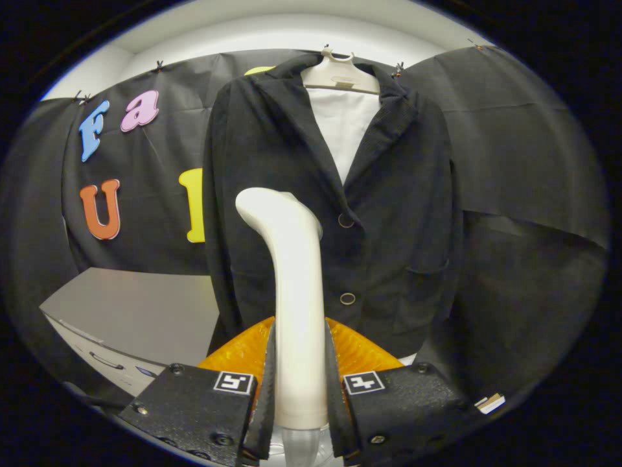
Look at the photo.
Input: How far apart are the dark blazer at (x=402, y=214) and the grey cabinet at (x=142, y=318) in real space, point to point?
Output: 0.516 meters
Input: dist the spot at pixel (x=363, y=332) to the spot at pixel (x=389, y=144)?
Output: 0.333 meters
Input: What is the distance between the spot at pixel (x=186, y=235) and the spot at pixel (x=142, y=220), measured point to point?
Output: 0.218 meters
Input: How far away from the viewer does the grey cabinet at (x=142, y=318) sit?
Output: 0.275 meters
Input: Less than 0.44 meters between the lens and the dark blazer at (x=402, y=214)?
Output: yes
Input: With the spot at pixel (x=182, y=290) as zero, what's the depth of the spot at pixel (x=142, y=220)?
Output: 0.246 meters
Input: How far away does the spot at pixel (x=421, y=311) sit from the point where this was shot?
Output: 0.305 meters
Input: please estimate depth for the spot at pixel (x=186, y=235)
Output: 0.682 meters
